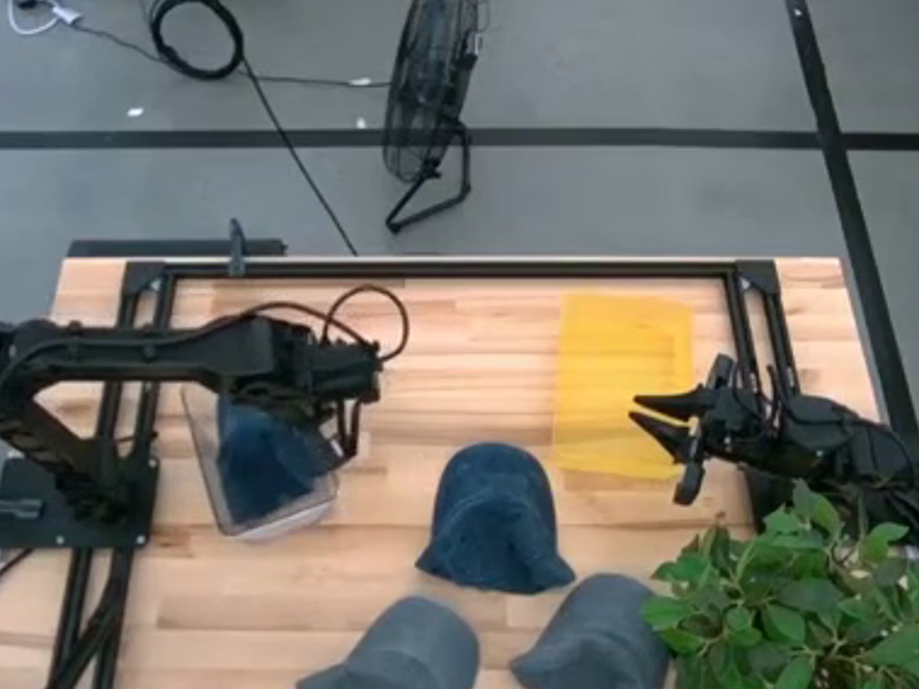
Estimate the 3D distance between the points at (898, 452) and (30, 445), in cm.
92.4
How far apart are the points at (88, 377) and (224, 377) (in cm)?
11.7
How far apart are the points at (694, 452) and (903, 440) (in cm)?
22.4
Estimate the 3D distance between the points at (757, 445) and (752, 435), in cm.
1.2
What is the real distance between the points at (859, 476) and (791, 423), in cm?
11.9
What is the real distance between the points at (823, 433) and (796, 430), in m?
0.026
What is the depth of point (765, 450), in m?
0.862
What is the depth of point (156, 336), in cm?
69.4
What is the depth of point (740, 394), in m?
0.831
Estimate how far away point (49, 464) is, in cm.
84.0
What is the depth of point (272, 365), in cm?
71.0
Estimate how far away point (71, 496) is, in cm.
89.4
